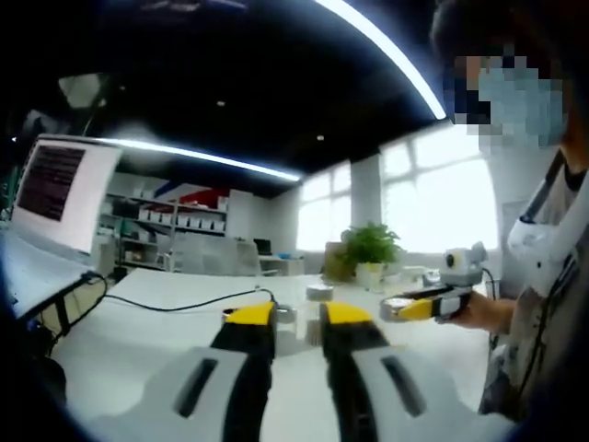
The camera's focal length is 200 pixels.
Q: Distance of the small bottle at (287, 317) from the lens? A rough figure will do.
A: ~30 cm.
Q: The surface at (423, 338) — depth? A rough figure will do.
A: ~29 cm.
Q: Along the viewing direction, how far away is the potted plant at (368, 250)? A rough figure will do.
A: ~103 cm.
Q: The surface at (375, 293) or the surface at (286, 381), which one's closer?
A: The surface at (286, 381).
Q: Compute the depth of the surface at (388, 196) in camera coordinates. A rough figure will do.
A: ~272 cm.
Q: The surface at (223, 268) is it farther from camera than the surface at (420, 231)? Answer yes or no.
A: No.
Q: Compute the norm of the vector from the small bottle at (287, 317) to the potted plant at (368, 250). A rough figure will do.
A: ~84 cm.
